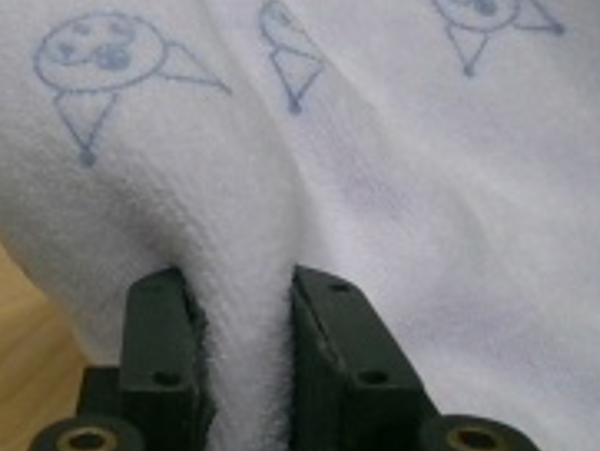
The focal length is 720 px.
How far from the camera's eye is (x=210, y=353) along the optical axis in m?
0.091

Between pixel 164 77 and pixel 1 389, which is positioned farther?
pixel 1 389

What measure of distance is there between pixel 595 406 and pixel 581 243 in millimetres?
34

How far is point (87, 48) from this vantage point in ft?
0.320

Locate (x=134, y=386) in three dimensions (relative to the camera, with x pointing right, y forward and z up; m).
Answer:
(-0.017, 0.072, -0.017)

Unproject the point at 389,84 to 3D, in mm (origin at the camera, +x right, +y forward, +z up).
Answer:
(17, 154, 28)

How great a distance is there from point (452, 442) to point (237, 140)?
0.048m

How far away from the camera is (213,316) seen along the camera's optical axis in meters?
0.092

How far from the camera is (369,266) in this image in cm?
11.8

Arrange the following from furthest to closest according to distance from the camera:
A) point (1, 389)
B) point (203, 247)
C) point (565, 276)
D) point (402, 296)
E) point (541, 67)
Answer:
point (1, 389), point (541, 67), point (565, 276), point (402, 296), point (203, 247)

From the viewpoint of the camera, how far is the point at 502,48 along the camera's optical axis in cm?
17.7

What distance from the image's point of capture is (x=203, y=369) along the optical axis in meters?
0.091

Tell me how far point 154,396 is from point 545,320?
0.286ft

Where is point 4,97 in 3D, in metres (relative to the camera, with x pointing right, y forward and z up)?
(-0.040, 0.094, 0.018)

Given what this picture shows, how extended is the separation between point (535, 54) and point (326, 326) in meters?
0.116

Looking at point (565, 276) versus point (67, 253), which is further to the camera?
point (565, 276)

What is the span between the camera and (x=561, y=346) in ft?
0.448

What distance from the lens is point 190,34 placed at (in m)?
0.108

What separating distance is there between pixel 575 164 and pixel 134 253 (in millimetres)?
107

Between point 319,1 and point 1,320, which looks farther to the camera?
point 1,320

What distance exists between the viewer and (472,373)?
0.125m

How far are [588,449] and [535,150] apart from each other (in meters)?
0.064

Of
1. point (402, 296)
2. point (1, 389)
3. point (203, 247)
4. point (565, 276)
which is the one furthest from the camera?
point (1, 389)
